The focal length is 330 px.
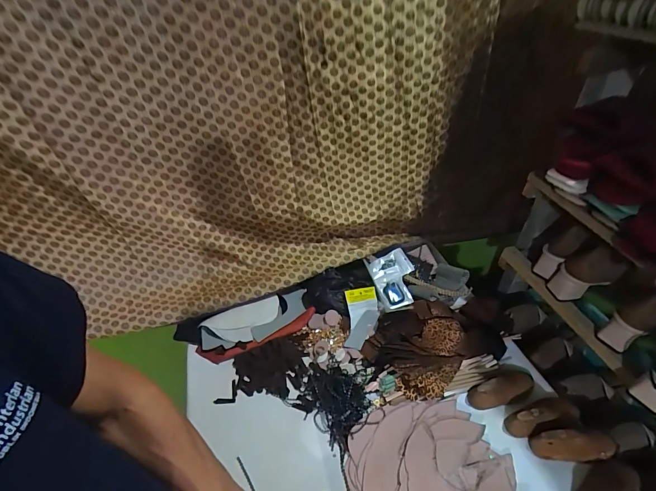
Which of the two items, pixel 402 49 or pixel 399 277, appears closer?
pixel 402 49

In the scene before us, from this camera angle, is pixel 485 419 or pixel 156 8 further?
pixel 485 419

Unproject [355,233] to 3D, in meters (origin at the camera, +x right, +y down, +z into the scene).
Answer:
(0.077, -0.034, 0.923)

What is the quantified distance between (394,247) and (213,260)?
46.5 centimetres

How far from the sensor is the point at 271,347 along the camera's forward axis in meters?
0.72

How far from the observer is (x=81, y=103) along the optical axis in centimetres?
55.2

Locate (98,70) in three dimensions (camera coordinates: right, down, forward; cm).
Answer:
(-37.3, -28.4, 53.6)

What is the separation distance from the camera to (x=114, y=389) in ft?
1.08

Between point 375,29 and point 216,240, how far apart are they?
55.6 centimetres

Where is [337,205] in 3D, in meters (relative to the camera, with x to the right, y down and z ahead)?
(0.023, -0.100, 0.815)

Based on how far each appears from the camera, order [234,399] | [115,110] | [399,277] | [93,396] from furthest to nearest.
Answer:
[399,277], [234,399], [115,110], [93,396]

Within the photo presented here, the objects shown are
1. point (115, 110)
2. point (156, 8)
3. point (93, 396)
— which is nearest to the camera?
point (93, 396)

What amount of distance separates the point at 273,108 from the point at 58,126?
14.33 inches

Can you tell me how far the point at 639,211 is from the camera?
1.599 ft

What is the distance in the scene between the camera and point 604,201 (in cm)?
51.4

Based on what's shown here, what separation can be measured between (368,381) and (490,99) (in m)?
0.65

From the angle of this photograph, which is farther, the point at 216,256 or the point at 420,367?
the point at 216,256

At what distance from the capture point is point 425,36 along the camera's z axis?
0.59 m

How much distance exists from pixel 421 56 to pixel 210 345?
0.73 meters

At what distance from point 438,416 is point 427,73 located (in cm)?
64.5

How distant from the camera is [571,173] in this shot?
53.2 cm

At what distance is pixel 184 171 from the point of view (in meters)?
0.68

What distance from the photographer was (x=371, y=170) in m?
0.77
